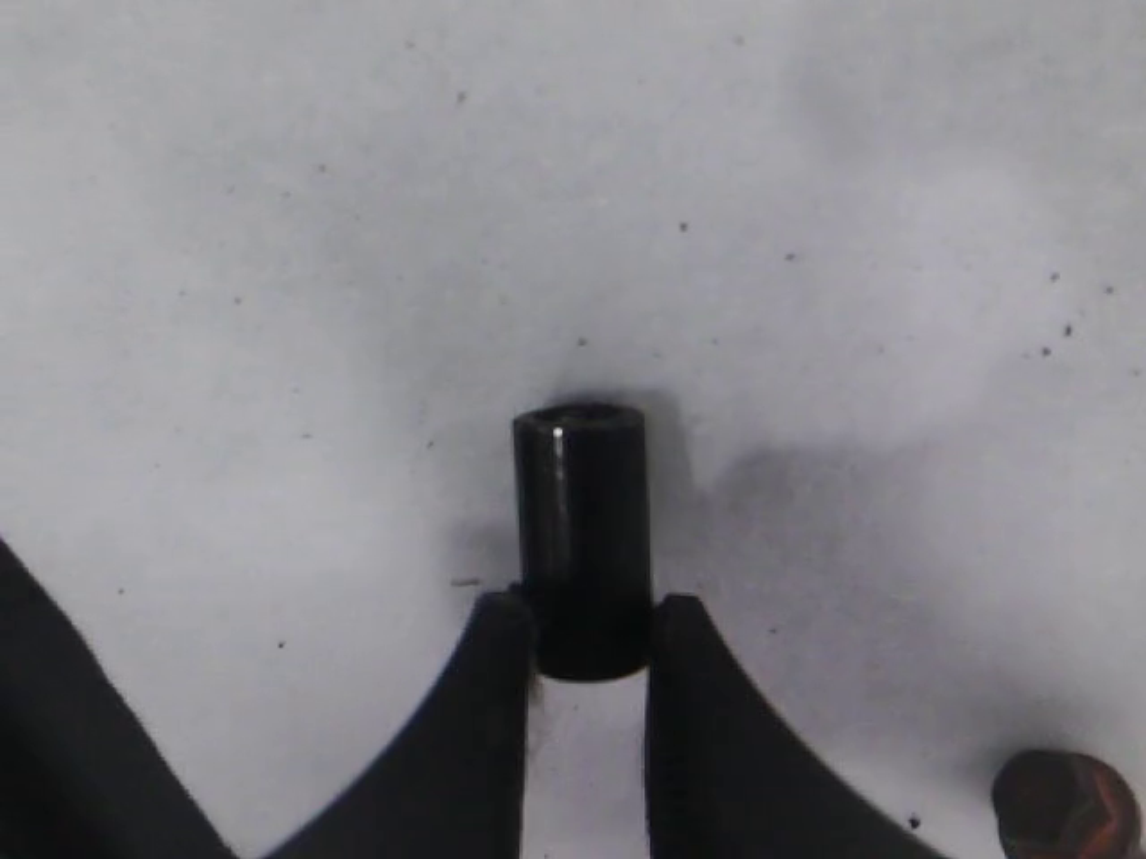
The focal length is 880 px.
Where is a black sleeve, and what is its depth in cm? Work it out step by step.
Location: (582, 503)
Edge pixels: (578, 403), (591, 680)
Size in pixels = √((591 - 578)² + (680 - 403)²) = 277 px
Actual size ≈ 3.6 cm
Distance from the camera = focal length × actual size / size in pixels = 880 × 3.6 / 277 = 11.4 cm
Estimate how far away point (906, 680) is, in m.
0.135
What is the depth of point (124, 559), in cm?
14.5
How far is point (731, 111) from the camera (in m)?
0.100
